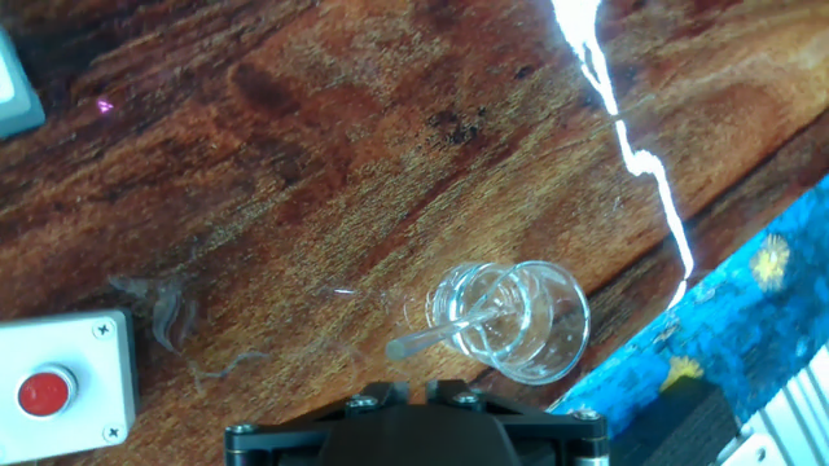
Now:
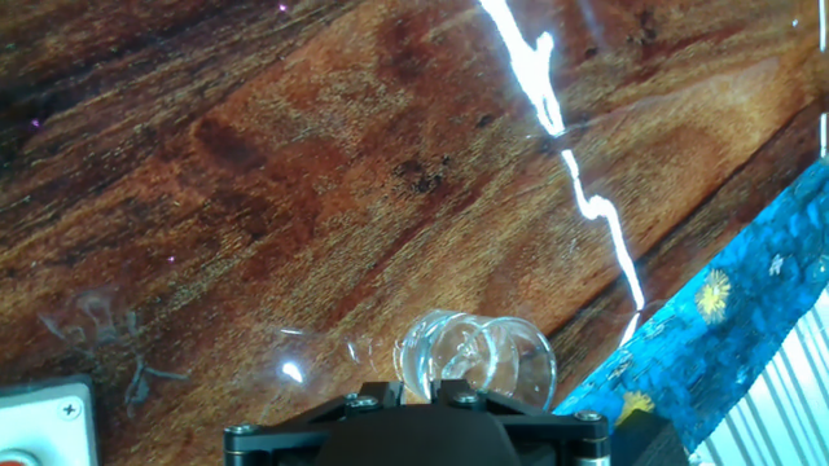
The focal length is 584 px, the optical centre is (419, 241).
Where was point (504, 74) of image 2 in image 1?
[545, 24]
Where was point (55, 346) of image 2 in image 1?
[97, 279]
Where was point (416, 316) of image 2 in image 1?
[449, 268]
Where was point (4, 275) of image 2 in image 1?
[52, 208]
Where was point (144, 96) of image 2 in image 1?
[184, 40]
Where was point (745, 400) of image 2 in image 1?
[805, 372]
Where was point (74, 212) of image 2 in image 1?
[117, 151]
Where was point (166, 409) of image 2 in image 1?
[202, 346]
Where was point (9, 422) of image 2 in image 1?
[46, 337]
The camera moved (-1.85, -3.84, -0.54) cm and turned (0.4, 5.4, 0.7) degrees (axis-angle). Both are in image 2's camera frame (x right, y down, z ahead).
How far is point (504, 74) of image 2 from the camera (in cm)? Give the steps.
Match in image 1: (545, 24)
Lens distortion: small
Without the rotation = (545, 24) rotated by (-0.4, -5.4, -0.7) degrees = (486, 31)
Parallax in y = 31 − 74 = -43 px
Pixels from centre = 31 − 241 = -210 px
Depth = (focal length × move down − pixels from centre × move ahead) / parallax = (584 × (-3.84) − (-210) × (-0.54)) / (-43) = (-2242.56 − 113.4) / (-43) = -2355.96 / (-43) = 54.8 cm
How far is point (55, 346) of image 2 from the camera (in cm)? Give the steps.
Match in image 1: (97, 279)
Lens distortion: small
Without the rotation = (97, 279) rotated by (-0.4, -5.4, -0.7) degrees = (21, 290)
Parallax in y = 290 − 346 = -56 px
Pixels from centre = 290 − 241 = 49 px
Depth = (focal length × move down − pixels from centre × move ahead) / parallax = (584 × (-3.84) − 49 × (-0.54)) / (-56) = (-2242.56 − (-26.46)) / (-56) = -2216.1 / (-56) = 39.6 cm
